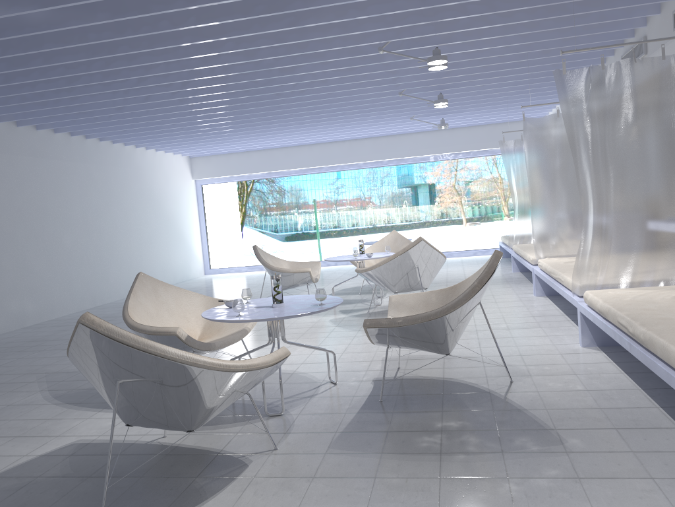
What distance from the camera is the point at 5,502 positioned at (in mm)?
2357

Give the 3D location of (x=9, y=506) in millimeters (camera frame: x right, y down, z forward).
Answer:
(-1301, 1000, 2318)

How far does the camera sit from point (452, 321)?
305 centimetres

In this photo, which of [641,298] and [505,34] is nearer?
[641,298]

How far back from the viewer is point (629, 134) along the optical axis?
3.80m

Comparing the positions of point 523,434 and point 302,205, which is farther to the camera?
point 302,205

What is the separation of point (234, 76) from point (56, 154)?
3.43m

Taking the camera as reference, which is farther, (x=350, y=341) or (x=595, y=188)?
(x=350, y=341)

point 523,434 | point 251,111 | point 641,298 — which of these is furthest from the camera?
point 251,111

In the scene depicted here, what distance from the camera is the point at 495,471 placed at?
225 centimetres

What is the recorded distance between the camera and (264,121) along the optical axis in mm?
8467

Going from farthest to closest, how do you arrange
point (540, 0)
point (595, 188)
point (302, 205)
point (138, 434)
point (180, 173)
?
1. point (302, 205)
2. point (180, 173)
3. point (540, 0)
4. point (595, 188)
5. point (138, 434)

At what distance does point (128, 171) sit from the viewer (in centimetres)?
970

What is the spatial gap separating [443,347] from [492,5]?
2767 mm

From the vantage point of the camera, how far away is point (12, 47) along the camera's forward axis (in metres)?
4.45

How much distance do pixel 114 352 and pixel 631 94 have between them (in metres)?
3.46

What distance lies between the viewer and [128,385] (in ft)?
7.44

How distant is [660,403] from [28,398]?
376 cm

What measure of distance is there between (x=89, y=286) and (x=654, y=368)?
304 inches

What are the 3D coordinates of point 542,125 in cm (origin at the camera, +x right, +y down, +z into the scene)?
(210, -131, 599)

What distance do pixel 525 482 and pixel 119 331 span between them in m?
1.59

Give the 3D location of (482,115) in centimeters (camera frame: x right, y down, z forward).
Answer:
(245, -233, 987)

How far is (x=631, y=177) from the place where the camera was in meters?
3.85
